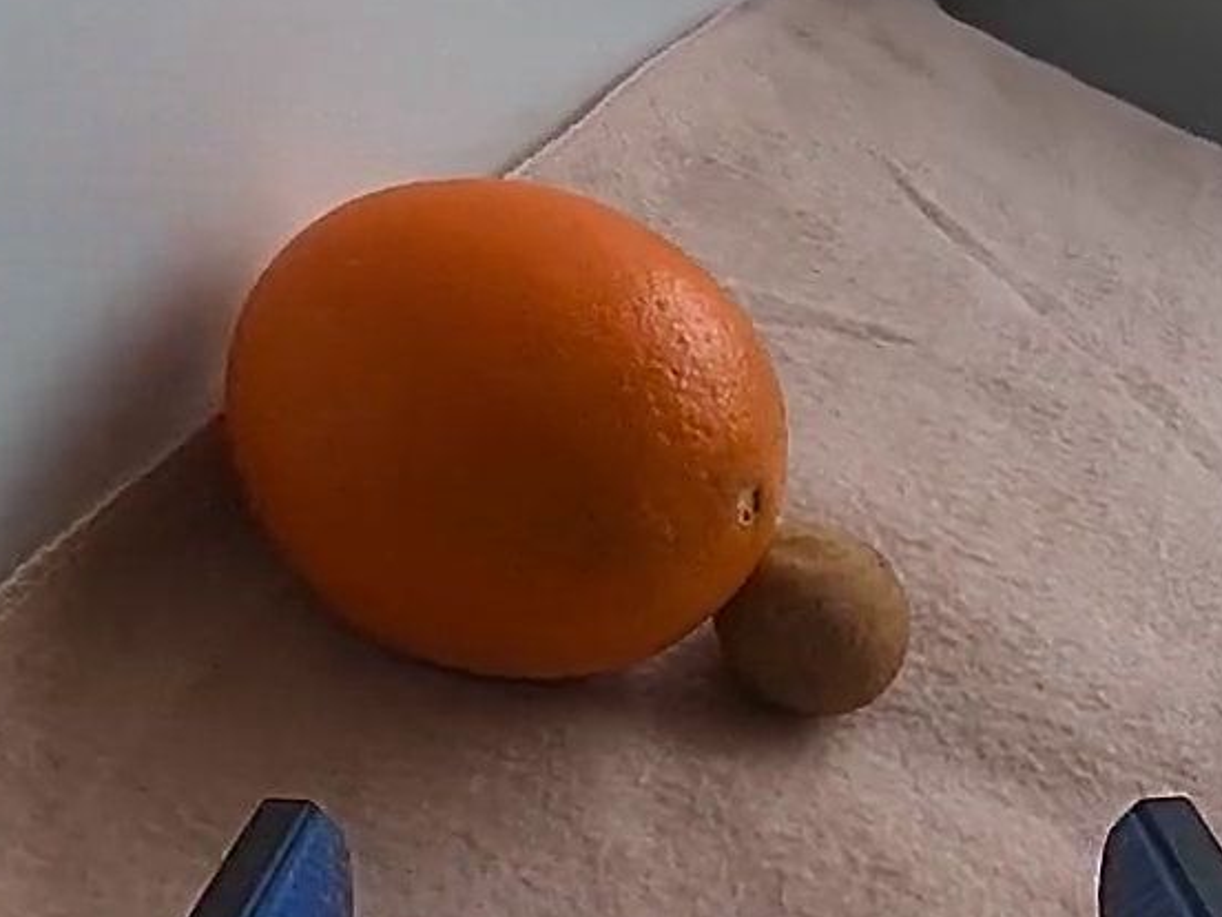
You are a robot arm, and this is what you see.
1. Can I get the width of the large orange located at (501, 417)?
Approximately 6.9 centimeters.
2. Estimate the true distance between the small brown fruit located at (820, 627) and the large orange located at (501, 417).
Approximately 5.5 centimeters.
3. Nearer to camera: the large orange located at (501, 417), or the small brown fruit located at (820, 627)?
The large orange.
